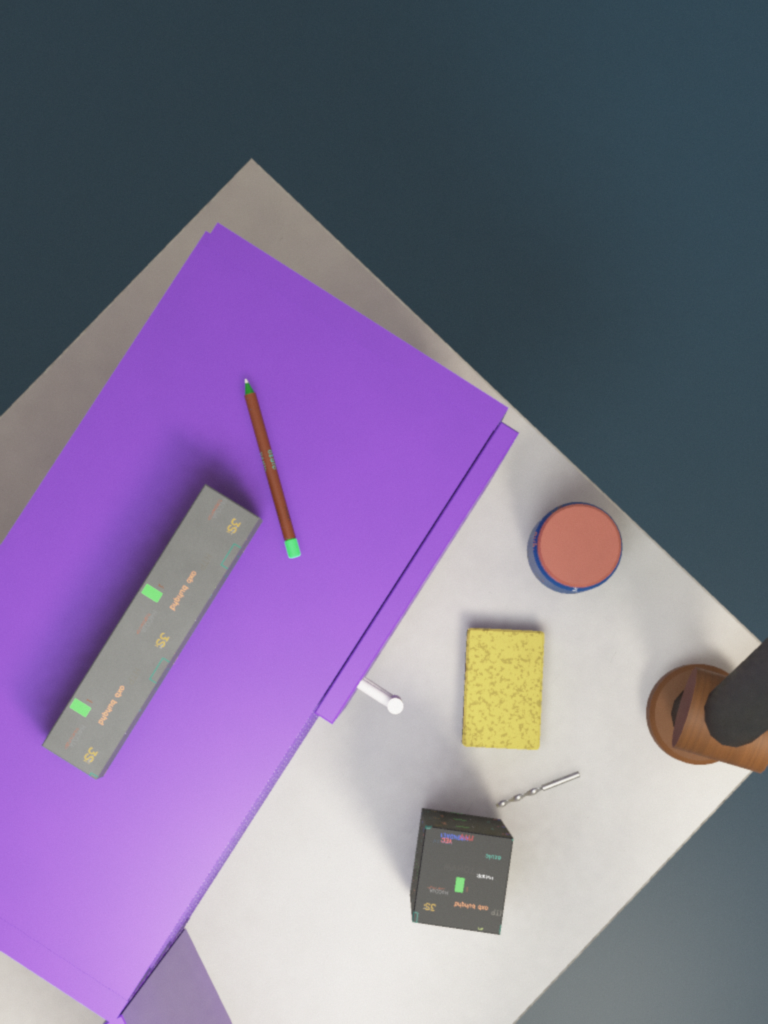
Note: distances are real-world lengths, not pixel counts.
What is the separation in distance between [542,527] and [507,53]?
1194 mm

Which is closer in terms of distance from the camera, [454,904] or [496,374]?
[454,904]

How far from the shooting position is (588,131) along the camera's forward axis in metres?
2.864

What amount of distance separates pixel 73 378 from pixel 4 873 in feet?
1.952

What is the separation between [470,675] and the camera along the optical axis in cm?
190.5

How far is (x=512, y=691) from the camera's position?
1.904 m

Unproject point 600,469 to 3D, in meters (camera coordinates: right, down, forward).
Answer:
(0.269, -0.053, 2.837)

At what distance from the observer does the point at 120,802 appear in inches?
57.69

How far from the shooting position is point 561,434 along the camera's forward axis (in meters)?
2.840

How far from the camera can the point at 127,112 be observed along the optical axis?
2.867 metres

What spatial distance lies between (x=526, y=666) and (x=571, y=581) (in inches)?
4.39

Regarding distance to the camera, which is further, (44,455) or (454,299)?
(454,299)

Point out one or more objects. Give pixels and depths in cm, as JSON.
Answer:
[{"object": "pen", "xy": [271, 471], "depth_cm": 147.0}, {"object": "box", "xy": [152, 633], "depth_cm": 143.2}]

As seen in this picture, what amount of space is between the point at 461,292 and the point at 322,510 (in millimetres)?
1408

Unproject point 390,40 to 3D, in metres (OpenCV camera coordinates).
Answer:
(0.008, -0.592, 2.871)

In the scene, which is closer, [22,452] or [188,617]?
[188,617]

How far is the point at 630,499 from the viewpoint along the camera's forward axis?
283.5cm

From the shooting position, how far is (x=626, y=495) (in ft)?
9.302
